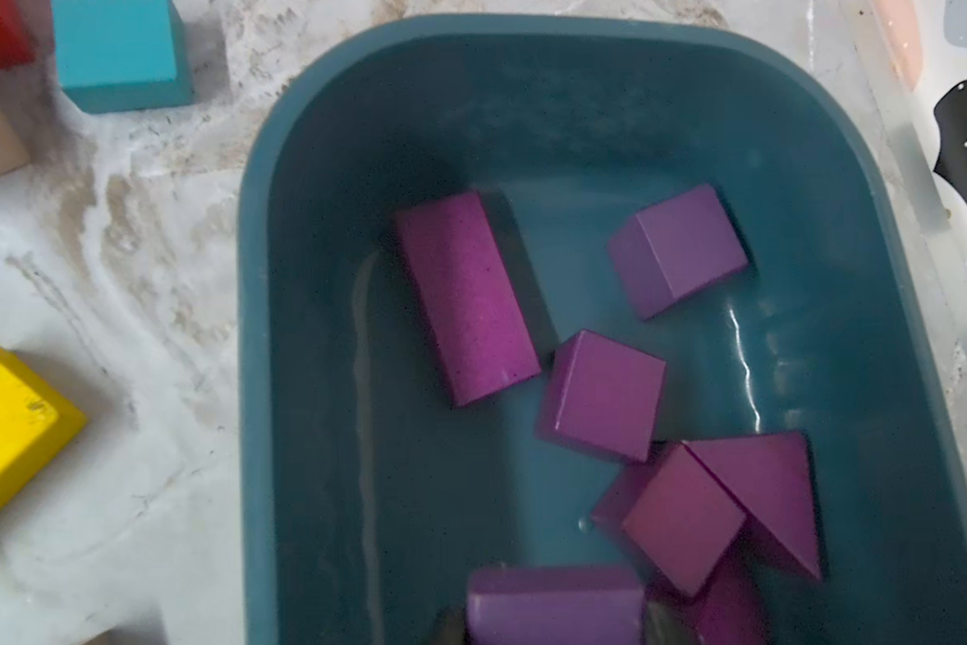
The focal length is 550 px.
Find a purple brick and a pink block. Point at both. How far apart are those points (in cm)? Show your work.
Purple brick: at (445, 233), depth ~ 17.0 cm
Pink block: at (603, 391), depth ~ 15.8 cm
Offset in the image plane ~ 6.5 cm
Depth offset = 17.0 - 15.8 = 1.2 cm
Total distance = sqrt(offset in the image plane**2 + depth offset**2) = sqrt(6.5**2 + 1.2**2) = 6.6 cm
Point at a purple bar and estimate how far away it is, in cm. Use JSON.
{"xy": [554, 620], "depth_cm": 8.7}
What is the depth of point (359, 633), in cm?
15.0
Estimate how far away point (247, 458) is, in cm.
10.2
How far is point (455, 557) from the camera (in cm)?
16.6
